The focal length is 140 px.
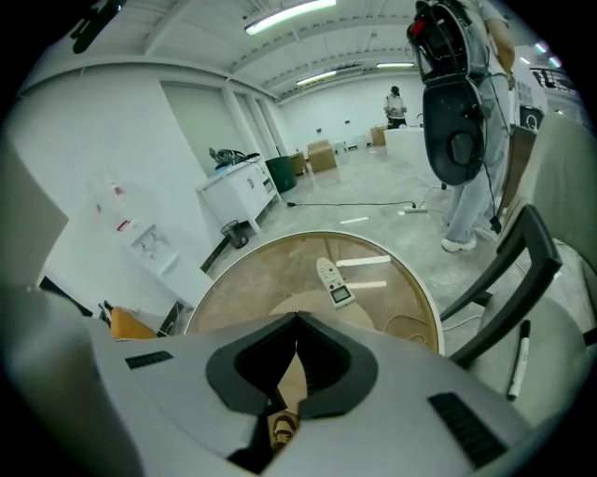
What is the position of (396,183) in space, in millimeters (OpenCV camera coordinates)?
(1209, -758, 1464)

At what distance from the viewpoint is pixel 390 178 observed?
1615 millimetres

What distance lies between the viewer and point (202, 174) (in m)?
1.440

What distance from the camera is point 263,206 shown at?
1.815m

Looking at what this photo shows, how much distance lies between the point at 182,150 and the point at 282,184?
1.715 m

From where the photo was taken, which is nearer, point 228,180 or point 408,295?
point 408,295

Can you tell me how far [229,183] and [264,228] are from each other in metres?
0.663

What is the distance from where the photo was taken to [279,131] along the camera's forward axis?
360.0 cm

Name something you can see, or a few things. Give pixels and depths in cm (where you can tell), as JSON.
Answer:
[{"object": "pen", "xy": [520, 361]}, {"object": "remote", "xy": [331, 283], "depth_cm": 26.7}]

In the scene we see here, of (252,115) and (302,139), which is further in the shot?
(302,139)

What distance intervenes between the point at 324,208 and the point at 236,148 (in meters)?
2.189

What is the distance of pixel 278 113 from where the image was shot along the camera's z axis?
368.8 cm

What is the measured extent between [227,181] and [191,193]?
18.96 inches

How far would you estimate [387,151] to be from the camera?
2566 mm

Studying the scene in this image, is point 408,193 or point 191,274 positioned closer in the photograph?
point 191,274

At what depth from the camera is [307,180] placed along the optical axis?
2744mm

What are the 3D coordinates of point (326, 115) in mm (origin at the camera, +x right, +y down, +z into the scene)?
(960, -4468, 3860)

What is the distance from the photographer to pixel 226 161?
140.3 cm
